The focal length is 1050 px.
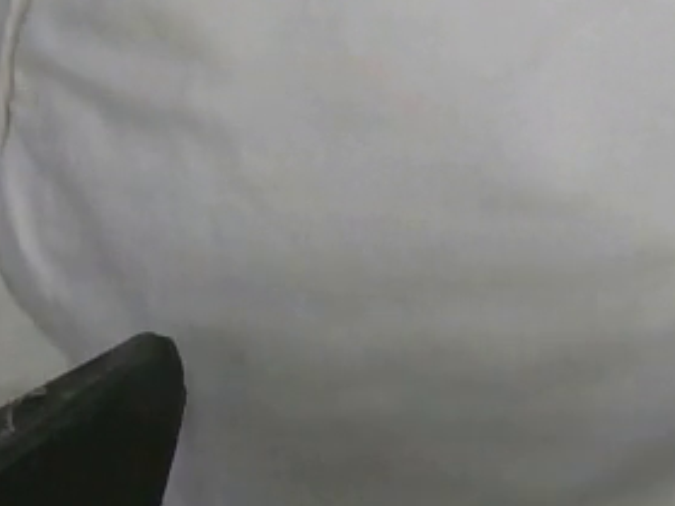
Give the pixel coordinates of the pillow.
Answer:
[477, 163]

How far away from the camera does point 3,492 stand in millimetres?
105

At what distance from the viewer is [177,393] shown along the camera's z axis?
0.503ft

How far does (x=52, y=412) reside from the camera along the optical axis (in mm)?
118

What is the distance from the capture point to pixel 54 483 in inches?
4.57

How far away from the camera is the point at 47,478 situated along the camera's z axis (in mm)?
114
